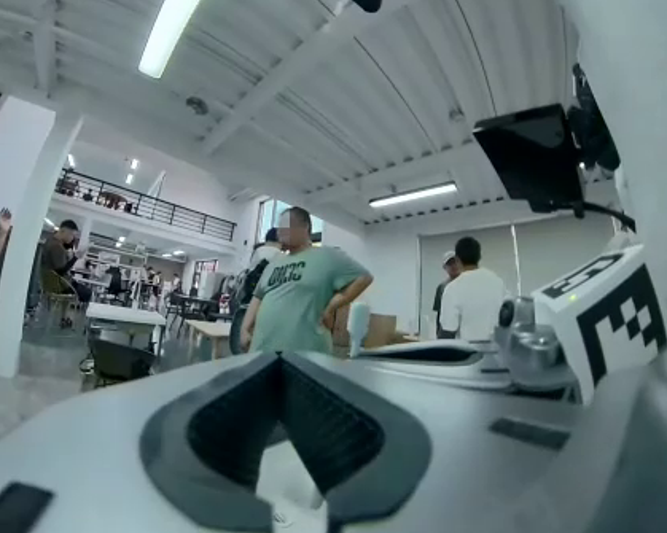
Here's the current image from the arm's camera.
### what is distance between pixel 96,40 and pixel 457,78
Options: 602cm | 403cm | 899cm | 270cm
270cm

### what is distance between pixel 177,89 and pixel 280,151
Options: 217cm | 394cm | 120cm
120cm

### what is distance between pixel 159,134 and pixel 370,101
Options: 198cm | 119cm | 43cm | 72cm
198cm

